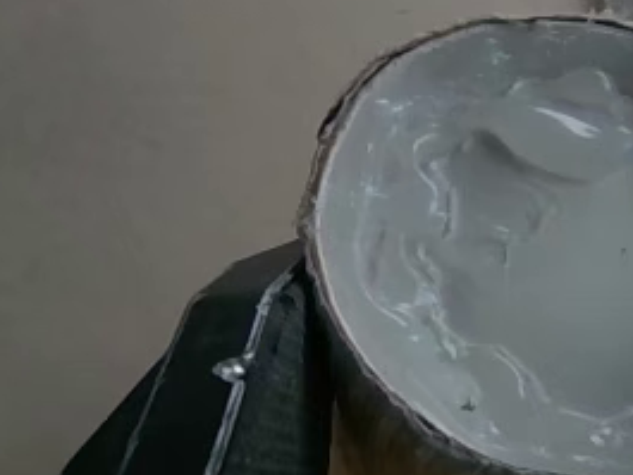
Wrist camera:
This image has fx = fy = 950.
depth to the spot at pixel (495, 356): 9 centimetres
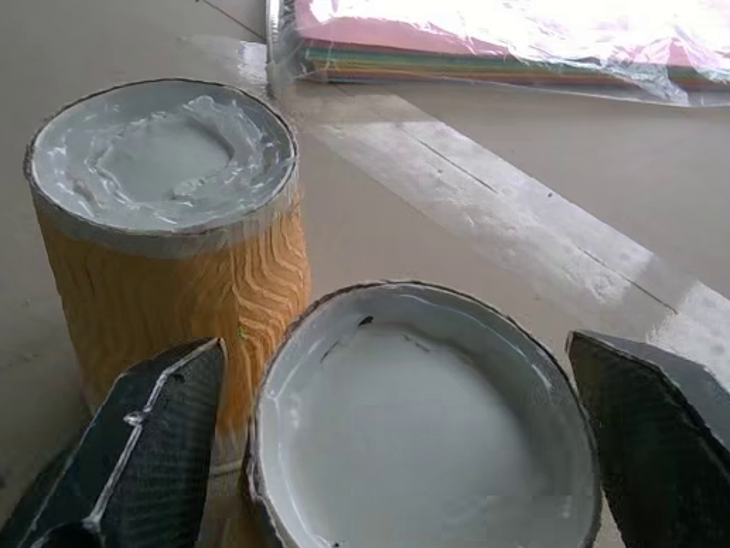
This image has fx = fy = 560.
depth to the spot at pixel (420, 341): 9 centimetres
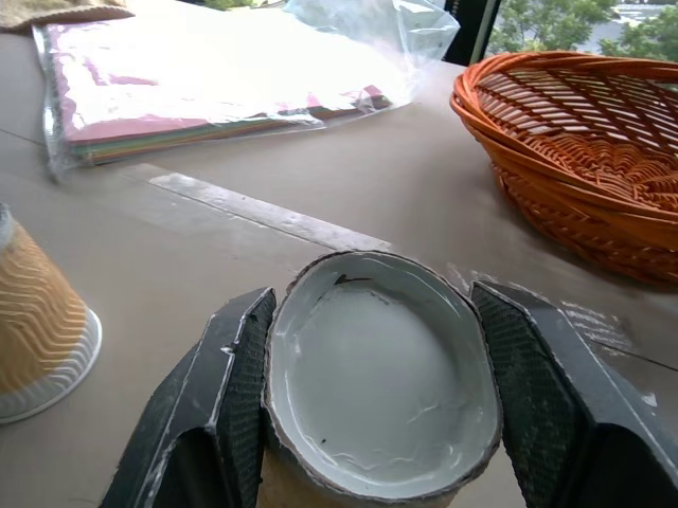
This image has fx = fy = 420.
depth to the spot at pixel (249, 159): 33 centimetres
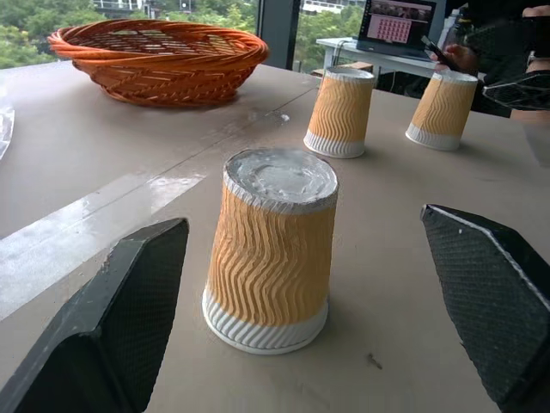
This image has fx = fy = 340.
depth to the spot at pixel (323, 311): 18 centimetres
